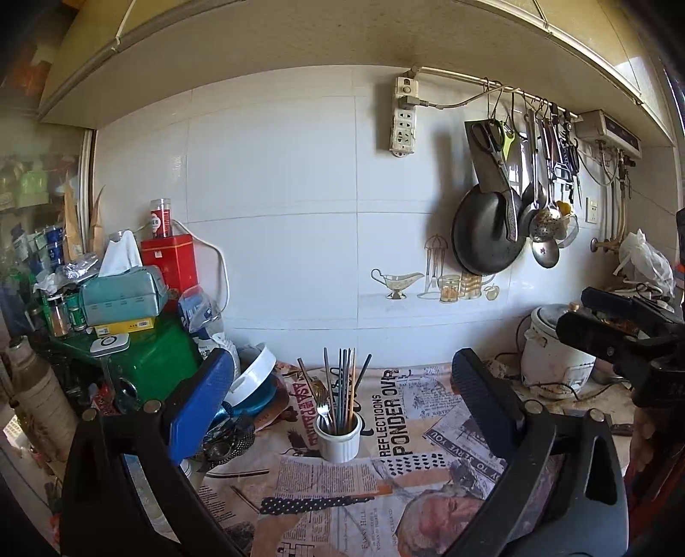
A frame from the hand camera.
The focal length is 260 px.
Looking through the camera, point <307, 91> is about 521mm away.
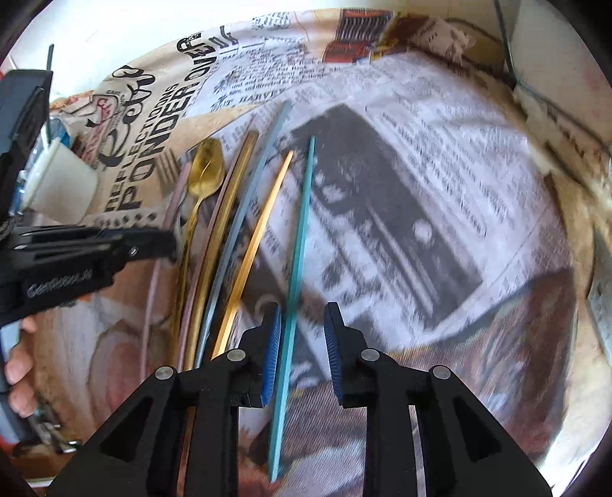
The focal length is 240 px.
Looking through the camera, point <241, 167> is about 160mm away.
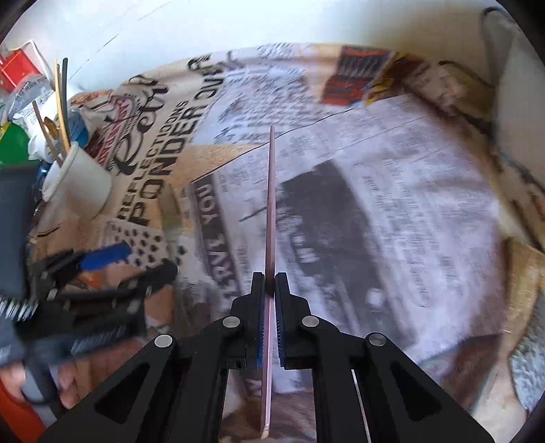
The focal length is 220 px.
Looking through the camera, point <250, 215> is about 182mm away.
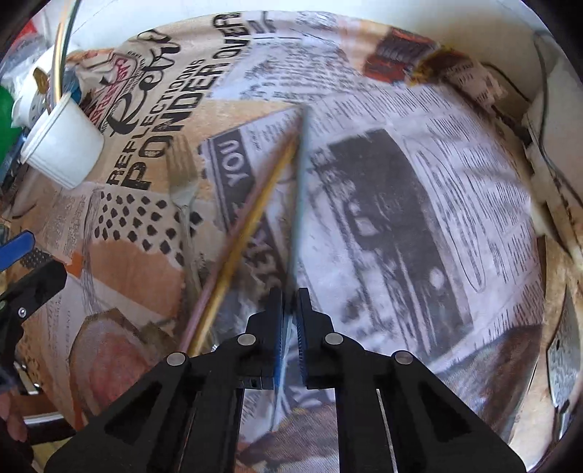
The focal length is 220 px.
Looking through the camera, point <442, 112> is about 165mm away.
